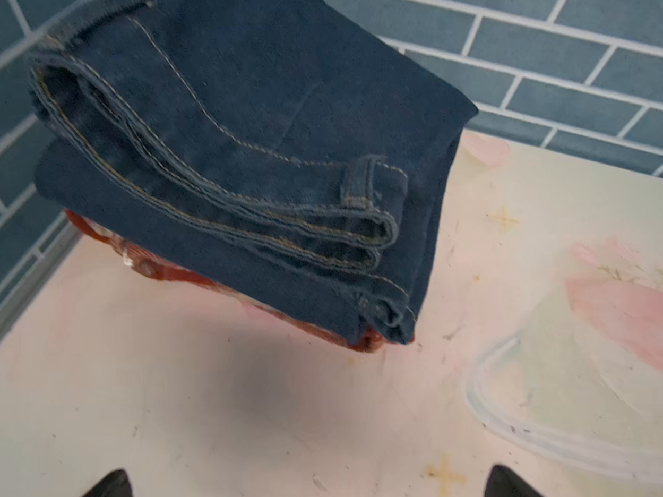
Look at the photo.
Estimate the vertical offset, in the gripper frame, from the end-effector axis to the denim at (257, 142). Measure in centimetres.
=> up by 6.3 cm
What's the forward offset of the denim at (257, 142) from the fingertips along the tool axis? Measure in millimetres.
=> 127 mm
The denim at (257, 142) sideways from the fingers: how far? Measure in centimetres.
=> left by 2.3 cm
